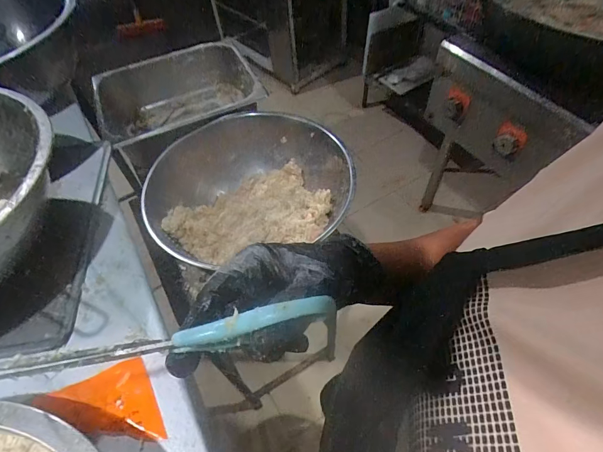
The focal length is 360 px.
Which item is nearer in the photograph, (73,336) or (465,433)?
(465,433)

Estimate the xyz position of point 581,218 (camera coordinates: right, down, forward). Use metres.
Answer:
(0.155, -0.004, 0.199)

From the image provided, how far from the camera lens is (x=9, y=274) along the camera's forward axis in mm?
382

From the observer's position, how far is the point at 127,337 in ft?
1.253

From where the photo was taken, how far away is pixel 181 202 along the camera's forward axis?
0.597 meters

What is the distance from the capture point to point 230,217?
554 millimetres

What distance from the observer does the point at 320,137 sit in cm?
60.7

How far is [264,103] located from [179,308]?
0.411 meters

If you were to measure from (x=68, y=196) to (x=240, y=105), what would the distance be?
327mm

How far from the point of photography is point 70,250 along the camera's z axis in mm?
435

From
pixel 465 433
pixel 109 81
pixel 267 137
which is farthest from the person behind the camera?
pixel 109 81

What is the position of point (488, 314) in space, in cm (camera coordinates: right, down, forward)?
(10.6, 5.0, 20.3)

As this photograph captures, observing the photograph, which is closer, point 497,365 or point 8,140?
point 497,365

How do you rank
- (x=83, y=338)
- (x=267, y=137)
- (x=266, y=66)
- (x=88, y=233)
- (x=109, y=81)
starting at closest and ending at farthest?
(x=83, y=338)
(x=88, y=233)
(x=267, y=137)
(x=109, y=81)
(x=266, y=66)

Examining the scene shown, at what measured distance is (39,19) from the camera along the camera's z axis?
2.153ft

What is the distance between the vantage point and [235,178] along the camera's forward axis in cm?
66.7

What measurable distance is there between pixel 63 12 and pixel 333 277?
70.3 cm

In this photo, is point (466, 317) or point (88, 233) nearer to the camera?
point (466, 317)

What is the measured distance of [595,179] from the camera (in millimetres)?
208

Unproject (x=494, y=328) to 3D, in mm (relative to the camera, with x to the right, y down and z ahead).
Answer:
(106, 57, 197)

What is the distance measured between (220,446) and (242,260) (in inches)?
40.36

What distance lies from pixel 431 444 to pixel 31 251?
0.440 m

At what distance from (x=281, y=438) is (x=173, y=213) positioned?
2.836 feet
